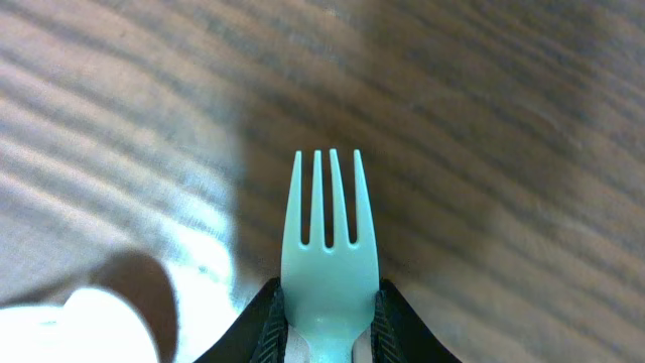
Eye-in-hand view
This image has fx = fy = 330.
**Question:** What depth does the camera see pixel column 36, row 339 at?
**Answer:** ~4.0 inches

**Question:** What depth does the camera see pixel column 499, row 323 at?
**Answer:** ~4.0 inches

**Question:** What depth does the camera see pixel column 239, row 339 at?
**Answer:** ~2.4 inches

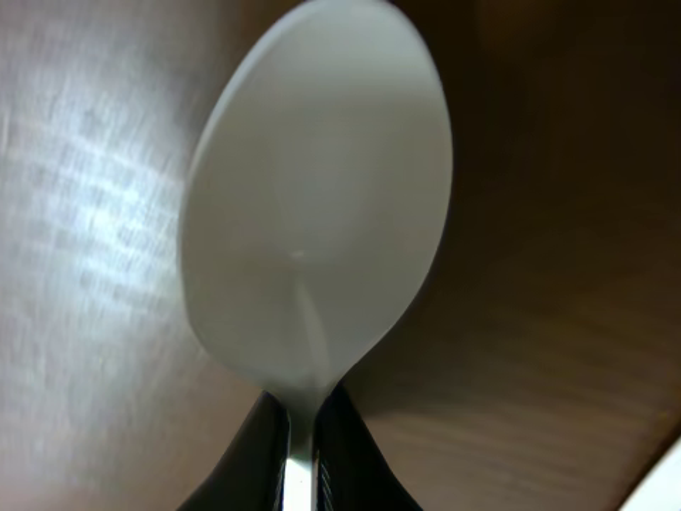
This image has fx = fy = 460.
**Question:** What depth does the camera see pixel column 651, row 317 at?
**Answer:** ~3.6 inches

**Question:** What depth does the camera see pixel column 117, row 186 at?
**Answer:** ~2.7 inches

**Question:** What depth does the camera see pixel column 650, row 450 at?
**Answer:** ~4.4 inches

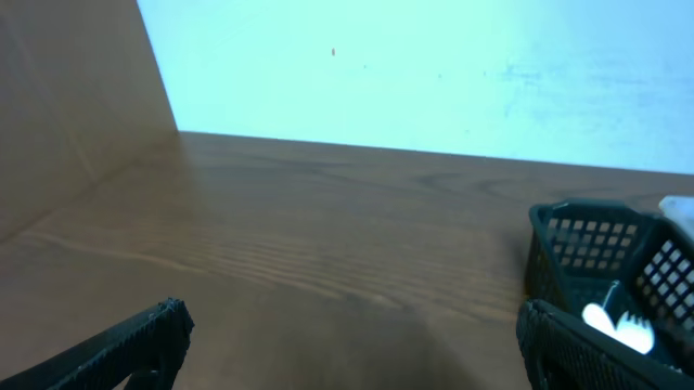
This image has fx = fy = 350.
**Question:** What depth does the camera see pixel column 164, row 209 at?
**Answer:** ~19.8 inches

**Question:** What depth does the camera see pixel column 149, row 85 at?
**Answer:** ~25.8 inches

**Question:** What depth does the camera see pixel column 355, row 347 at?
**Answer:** ~12.5 inches

